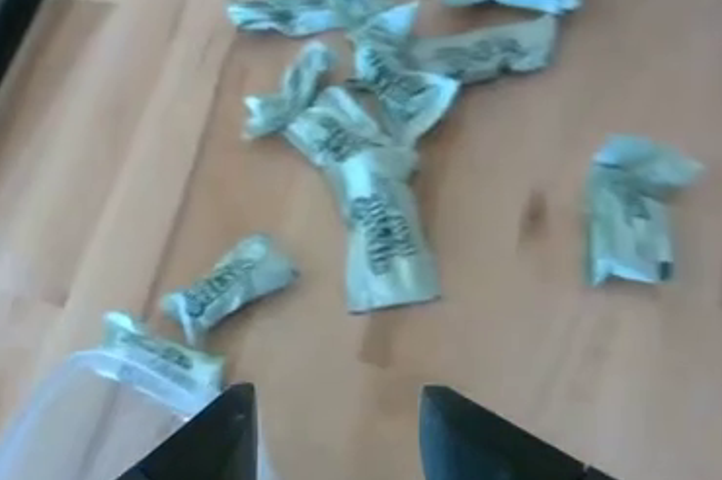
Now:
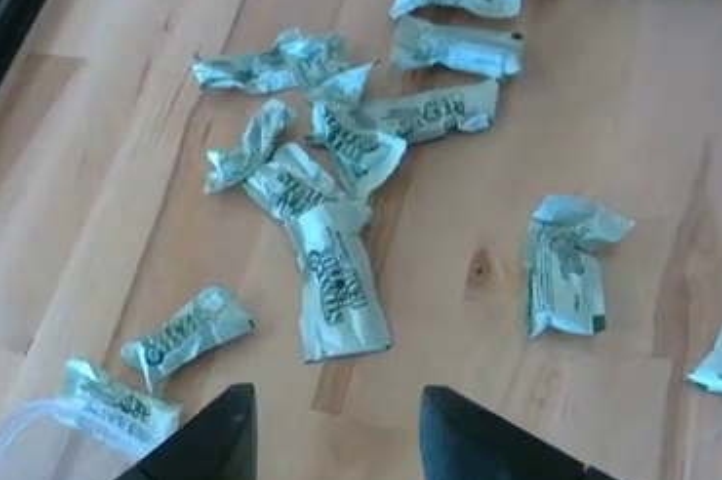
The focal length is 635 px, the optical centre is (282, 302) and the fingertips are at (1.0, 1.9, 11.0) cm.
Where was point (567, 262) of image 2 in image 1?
[630, 207]
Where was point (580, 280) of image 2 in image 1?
[644, 225]
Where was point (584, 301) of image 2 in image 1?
[648, 248]
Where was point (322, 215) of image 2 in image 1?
[368, 161]
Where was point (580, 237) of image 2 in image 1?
[644, 180]
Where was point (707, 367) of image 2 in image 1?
out of view
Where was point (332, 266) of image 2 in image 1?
[379, 214]
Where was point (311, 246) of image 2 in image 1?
[356, 194]
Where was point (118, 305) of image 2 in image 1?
[155, 256]
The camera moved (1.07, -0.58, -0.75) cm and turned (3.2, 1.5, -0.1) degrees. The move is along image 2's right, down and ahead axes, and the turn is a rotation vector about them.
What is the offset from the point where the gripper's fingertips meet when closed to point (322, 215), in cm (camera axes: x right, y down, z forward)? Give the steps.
Match in image 1: (368, 161)
Lens distortion: small
Without the rotation = (368, 161) rotated by (-3.2, -1.5, 0.1) degrees = (351, 198)
Shift in x = 351 - 322 = 29 px
Pixels from centre = 351 - 282 = 69 px
Depth = (focal length * move right - pixels from centre * move ahead) / shift = (635 * 1.07 - 69 * (-0.75)) / 29 = (679.45 - (-51.75)) / 29 = 731.2 / 29 = 25.2 cm
Right of the camera = (x - centre x) * depth / focal length = (322 - 282) * 25.2 / 635 = 1.6 cm
Down from the camera = (y - centre y) * depth / focal length = (215 - 302) * 25.2 / 635 = -3.5 cm
Offset = (right, down, depth) - fingertips = (1.6, -3.5, 25.2) - (1.0, 1.9, 11.0) = (0.6, -5.4, 14.2) cm
Would the fingertips close on that exact spot? no
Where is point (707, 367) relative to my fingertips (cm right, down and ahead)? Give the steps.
Match in image 1: out of view, so can't triangulate
Estimated depth ~ 19.9 cm
Right of the camera ~ 13.5 cm
Down from the camera ~ 2.1 cm
Offset = (right, down, depth) - fingertips = (13.5, 2.1, 19.9) - (1.0, 1.9, 11.0) = (12.5, 0.2, 8.9) cm
Would the fingertips close on that exact spot? no
